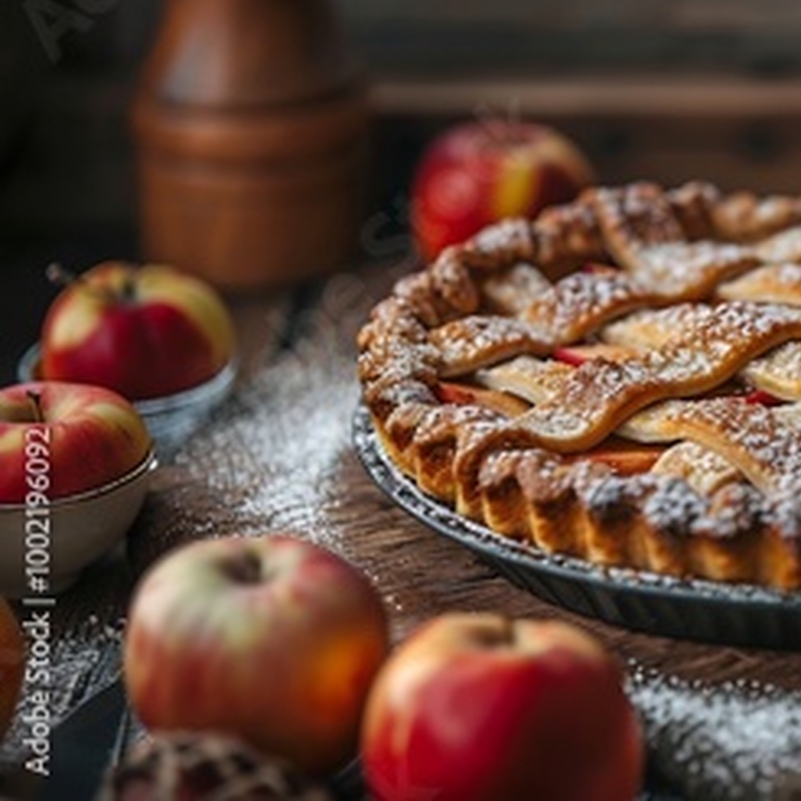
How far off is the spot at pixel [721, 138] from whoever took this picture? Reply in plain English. Approximately 147.4cm.
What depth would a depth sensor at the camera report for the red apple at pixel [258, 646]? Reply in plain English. Around 94.8cm.
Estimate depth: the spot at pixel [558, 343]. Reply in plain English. Roughly 112.7cm from the viewpoint.
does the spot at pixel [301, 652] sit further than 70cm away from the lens Yep.
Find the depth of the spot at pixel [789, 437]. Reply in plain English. About 105.0cm.
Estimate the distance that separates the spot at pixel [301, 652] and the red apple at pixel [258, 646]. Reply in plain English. Around 1.1cm.
